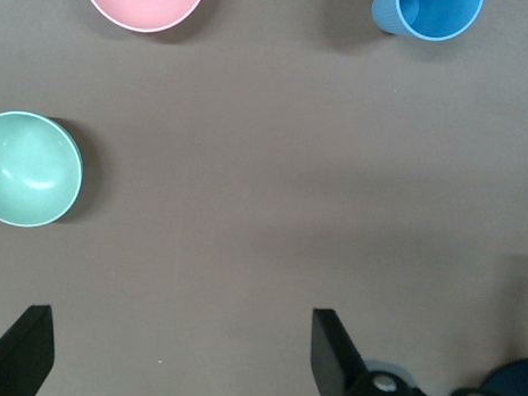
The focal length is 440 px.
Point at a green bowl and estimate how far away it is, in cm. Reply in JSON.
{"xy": [22, 161], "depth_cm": 54.5}
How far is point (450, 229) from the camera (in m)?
0.563
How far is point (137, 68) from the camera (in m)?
0.526
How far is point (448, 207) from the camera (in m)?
0.558
